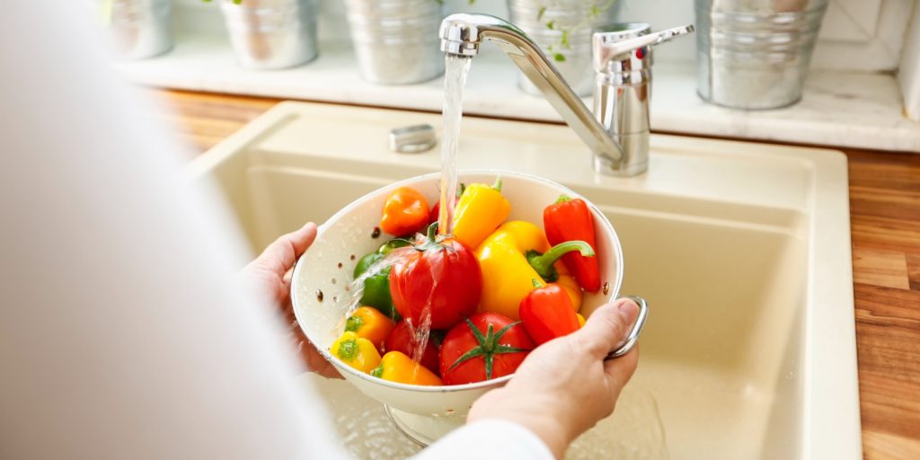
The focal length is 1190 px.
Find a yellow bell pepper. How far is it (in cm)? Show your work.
Position in the image: (518, 265)
Edge pixels: (480, 300), (582, 241)
Size in pixels = √((582 - 480)² + (300 - 241)²) = 118 px
Actual size ≈ 9.1 cm
Distance = focal length · actual size / size in pixels = 1190 · 9.1 / 118 = 91.8 cm
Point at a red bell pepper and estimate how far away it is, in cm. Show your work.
Position in the image: (574, 229)
Edge pixels: (560, 197), (593, 292)
Size in pixels = √((593 - 560)² + (292 - 197)²) = 101 px
Actual size ≈ 7.8 cm
Distance = focal length · actual size / size in pixels = 1190 · 7.8 / 101 = 91.9 cm
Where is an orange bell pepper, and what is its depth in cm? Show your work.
Position in the image: (404, 371)
Edge pixels: (380, 363), (443, 384)
Size in pixels = √((443 - 380)² + (384 - 363)²) = 66 px
Actual size ≈ 4.8 cm
Distance = focal length · actual size / size in pixels = 1190 · 4.8 / 66 = 86.5 cm
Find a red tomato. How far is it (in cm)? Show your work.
Position in the image: (436, 281)
Edge pixels: (403, 316), (469, 248)
Size in pixels = √((469 - 403)² + (316 - 248)²) = 95 px
Actual size ≈ 6.9 cm
Distance = focal length · actual size / size in pixels = 1190 · 6.9 / 95 = 86.4 cm
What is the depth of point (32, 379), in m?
0.480
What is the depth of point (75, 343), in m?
0.475
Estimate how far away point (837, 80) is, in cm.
117.5
